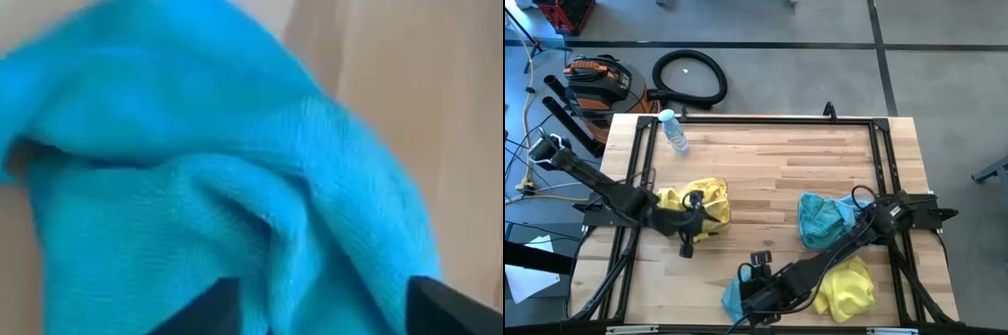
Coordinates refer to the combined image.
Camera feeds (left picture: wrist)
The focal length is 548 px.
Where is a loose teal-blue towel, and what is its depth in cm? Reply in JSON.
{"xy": [220, 240], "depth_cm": 16.6}
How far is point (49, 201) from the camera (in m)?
0.171
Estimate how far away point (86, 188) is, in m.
0.165
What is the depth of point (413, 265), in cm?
17.8
